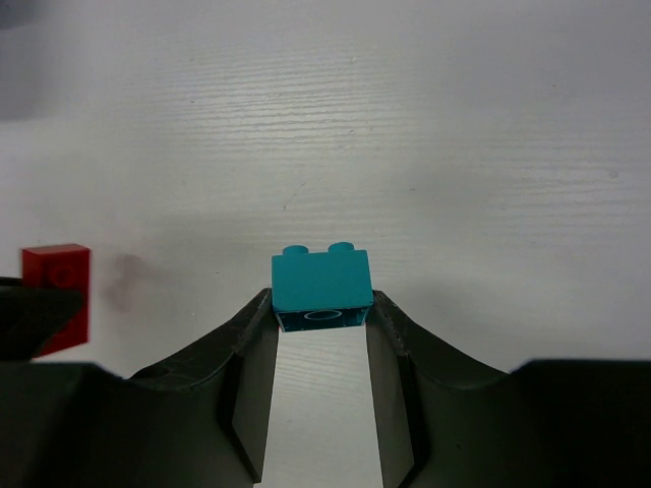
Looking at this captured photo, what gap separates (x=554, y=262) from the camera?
197mm

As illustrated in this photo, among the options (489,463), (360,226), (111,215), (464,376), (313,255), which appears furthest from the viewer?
(111,215)

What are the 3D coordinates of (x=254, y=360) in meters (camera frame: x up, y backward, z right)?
(-0.028, -0.096, -0.016)

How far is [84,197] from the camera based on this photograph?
11.19 inches

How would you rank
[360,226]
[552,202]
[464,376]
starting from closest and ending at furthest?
[464,376] < [552,202] < [360,226]

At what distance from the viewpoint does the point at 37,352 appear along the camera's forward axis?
0.715ft

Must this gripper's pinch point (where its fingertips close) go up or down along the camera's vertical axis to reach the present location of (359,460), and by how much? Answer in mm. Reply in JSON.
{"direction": "down", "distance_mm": 110}

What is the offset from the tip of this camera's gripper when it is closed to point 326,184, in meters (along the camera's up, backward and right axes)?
(0.054, -0.080, 0.002)

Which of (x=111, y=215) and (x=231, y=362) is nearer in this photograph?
(x=231, y=362)

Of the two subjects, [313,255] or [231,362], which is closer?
[231,362]

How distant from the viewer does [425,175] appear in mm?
212

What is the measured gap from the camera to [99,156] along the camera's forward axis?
277 mm

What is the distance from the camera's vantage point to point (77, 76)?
0.276 m

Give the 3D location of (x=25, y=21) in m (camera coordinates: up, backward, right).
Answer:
(0.159, -0.286, -0.213)

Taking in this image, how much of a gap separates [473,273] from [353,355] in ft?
0.270

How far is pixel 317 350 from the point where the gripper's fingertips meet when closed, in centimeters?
10.1

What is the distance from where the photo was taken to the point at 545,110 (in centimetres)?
19.2

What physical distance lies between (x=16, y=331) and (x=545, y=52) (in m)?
0.299

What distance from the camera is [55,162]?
289 mm

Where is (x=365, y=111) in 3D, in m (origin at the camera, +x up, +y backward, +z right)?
(0.072, -0.219, 0.024)

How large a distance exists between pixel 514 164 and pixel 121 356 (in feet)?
0.932

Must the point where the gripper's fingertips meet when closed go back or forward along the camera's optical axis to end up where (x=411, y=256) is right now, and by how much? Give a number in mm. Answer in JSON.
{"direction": "forward", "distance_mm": 69}

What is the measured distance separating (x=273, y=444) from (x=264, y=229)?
13.9 centimetres

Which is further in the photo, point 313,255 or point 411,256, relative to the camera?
point 411,256

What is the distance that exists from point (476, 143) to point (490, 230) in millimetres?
45

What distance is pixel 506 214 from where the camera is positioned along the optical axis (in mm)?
202

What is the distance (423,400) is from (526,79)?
18.9cm
